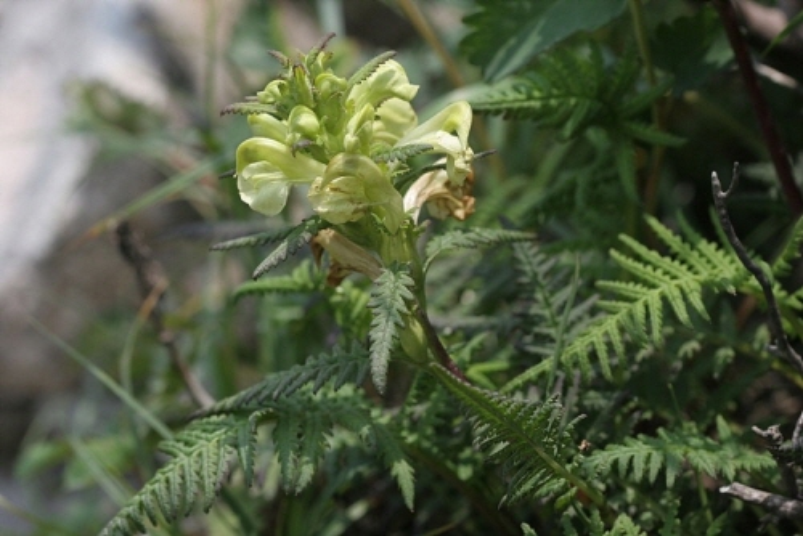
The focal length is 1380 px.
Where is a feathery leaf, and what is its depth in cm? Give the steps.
Position in the image: (387, 318)
Edge pixels: (376, 389), (397, 265)
Span in pixels = √((397 − 376)² + (389 − 265)²) = 126 px
True span ≈ 2.7 cm
Distance = focal length × true span ÷ span in pixels = 1380 × 2.7 ÷ 126 = 29.6 cm
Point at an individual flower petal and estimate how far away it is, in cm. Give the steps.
Position in the image: (355, 193)
Edge pixels: (315, 180), (402, 206)
Span in pixels = √((402 − 315)² + (206 − 180)²) = 91 px
True span ≈ 2.0 cm
Distance = focal length × true span ÷ span in pixels = 1380 × 2.0 ÷ 91 = 30.3 cm
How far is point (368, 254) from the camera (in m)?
0.33
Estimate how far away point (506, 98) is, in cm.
36.1
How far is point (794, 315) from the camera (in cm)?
35.8
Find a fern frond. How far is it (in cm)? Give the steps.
Position in the image: (648, 297)
Edge pixels: (506, 387), (721, 249)
Span in pixels = √((721 − 506)² + (387 − 249)²) = 255 px
True span ≈ 6.4 cm
Distance = focal length × true span ÷ span in pixels = 1380 × 6.4 ÷ 255 = 34.6 cm
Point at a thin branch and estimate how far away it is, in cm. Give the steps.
Position in the image: (154, 296)
Edge pixels: (122, 222), (201, 406)
Span in pixels = √((201 − 122)² + (406 − 222)²) = 200 px
True span ≈ 6.4 cm
Distance = focal length × true span ÷ span in pixels = 1380 × 6.4 ÷ 200 = 44.2 cm
